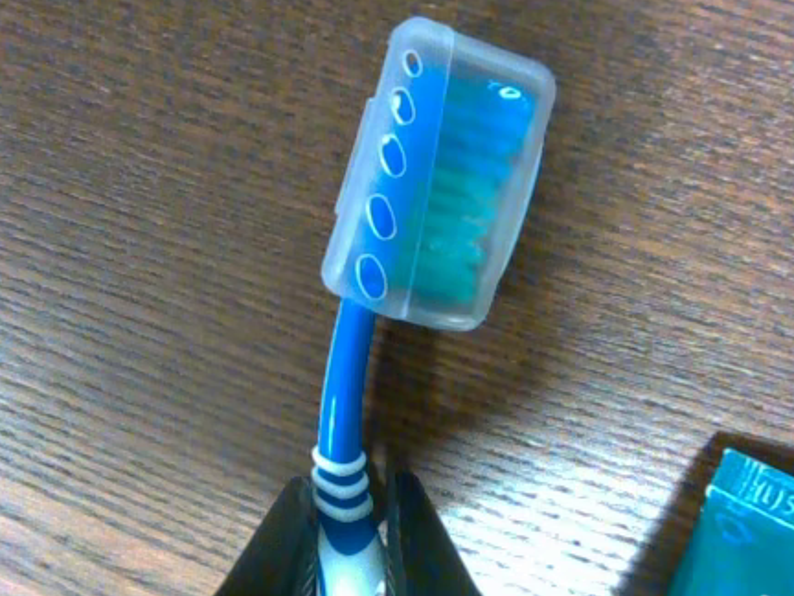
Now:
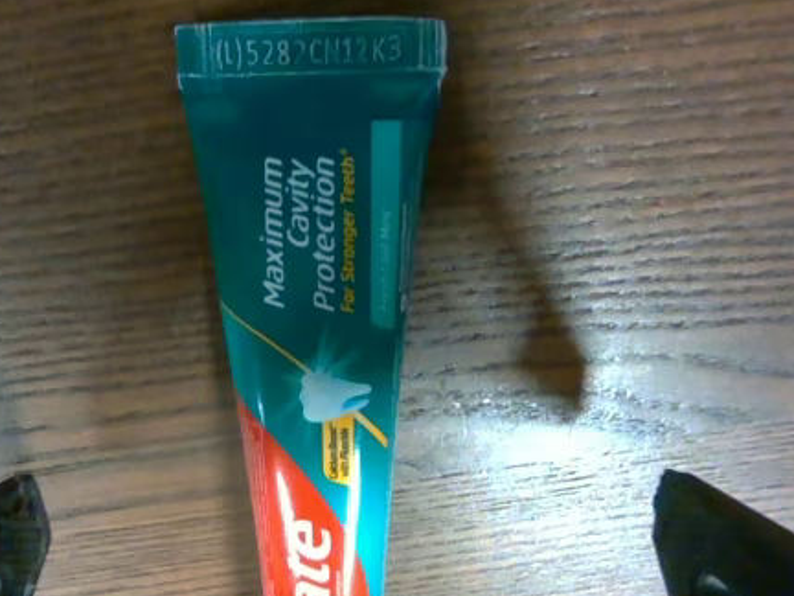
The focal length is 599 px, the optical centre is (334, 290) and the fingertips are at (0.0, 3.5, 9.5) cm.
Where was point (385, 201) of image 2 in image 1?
out of view
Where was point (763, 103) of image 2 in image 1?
out of view
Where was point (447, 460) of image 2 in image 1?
out of view
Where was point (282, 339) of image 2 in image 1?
out of view
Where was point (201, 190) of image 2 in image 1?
[683, 586]
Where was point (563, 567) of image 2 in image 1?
out of view
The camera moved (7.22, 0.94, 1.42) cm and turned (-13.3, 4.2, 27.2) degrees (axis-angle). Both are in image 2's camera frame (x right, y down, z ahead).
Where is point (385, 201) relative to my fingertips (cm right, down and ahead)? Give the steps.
In image 1: out of view, so can't triangulate
Estimated depth ≈ 7.8 cm
Right of the camera = (x - centre x) · depth / focal length = (385 - 334) · 7.8 / 599 = 0.7 cm
Down from the camera = (y - centre y) · depth / focal length = (201 - 290) · 7.8 / 599 = -1.2 cm
Offset = (right, down, depth) - fingertips = (0.7, -1.2, 7.8) - (0.0, 3.5, 9.5) = (0.7, -4.7, -1.7) cm
Between the fingers? no
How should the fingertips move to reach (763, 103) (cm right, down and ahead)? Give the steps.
In image 1: out of view, so can't triangulate
Estimated depth ≈ 9.1 cm
Right of the camera = (x - centre x) · depth / focal length = (763 - 334) · 9.1 / 599 = 6.5 cm
Down from the camera = (y - centre y) · depth / focal length = (103 - 290) · 9.1 / 599 = -2.8 cm
Offset = (right, down, depth) - fingertips = (6.5, -2.8, 9.1) - (0.0, 3.5, 9.5) = (6.5, -6.3, -0.4) cm
Between the fingers? no
